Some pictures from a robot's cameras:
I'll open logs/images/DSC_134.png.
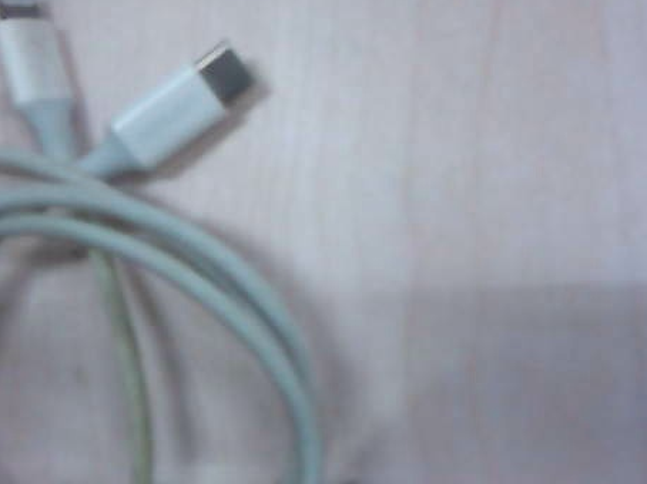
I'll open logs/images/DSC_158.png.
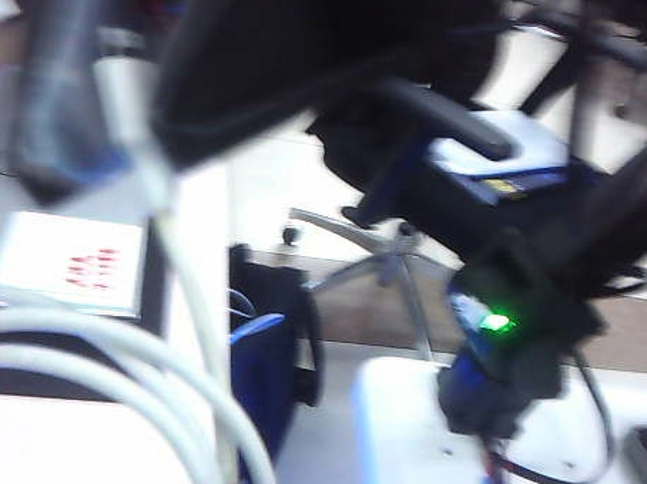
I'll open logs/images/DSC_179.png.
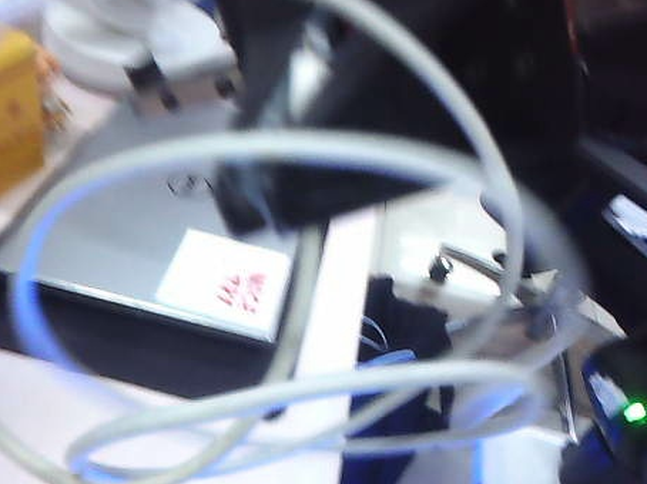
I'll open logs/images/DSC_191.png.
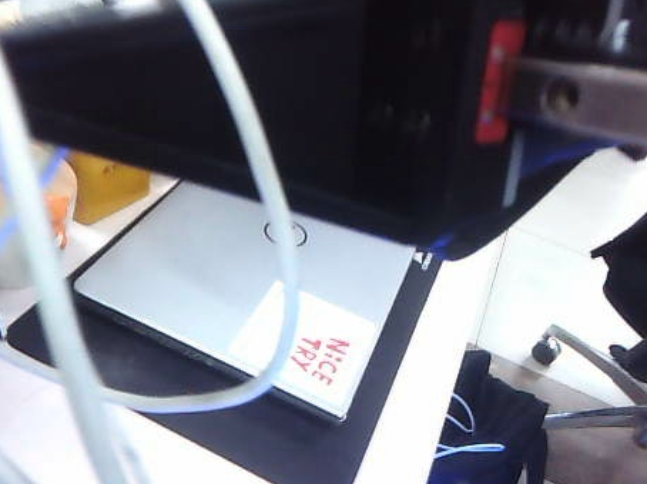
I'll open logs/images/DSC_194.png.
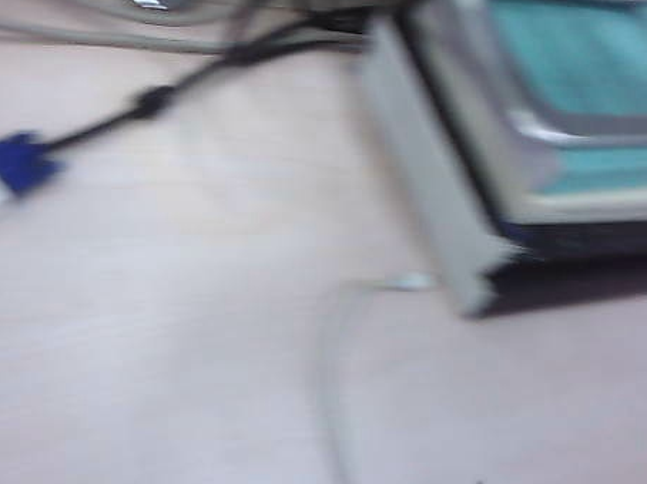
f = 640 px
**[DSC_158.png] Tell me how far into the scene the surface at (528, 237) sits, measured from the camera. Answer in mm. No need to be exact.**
Depth: 417 millimeters.

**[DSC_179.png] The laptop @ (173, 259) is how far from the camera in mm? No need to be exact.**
531 millimeters, roughly.

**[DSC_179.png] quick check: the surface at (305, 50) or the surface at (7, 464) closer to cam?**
The surface at (305, 50) is nearer the lens.

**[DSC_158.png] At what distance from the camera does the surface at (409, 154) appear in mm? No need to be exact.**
That's 1153 millimeters.

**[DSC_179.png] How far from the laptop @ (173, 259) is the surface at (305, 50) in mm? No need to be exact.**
They're about 432 millimeters apart.

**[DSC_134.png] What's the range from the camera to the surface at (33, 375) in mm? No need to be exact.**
The depth is 110 millimeters.

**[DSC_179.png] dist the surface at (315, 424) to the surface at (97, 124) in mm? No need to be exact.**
~418 millimeters

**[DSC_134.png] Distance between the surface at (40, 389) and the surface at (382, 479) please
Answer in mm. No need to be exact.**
60 millimeters or so.

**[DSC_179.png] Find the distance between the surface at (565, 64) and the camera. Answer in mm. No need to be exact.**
Estimated at 138 millimeters.

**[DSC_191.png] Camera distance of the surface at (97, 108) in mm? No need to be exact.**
It's roughly 100 millimeters from the lens.

